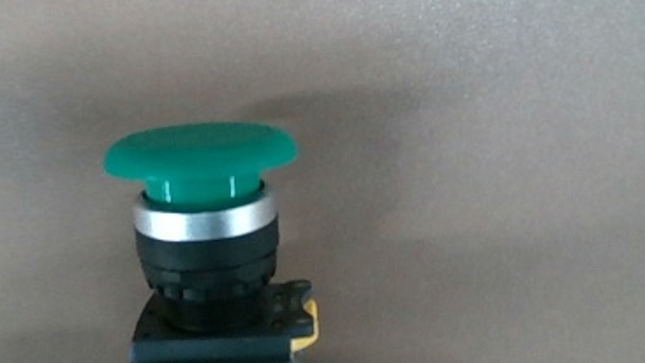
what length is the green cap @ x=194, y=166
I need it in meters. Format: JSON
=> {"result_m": 0.04}
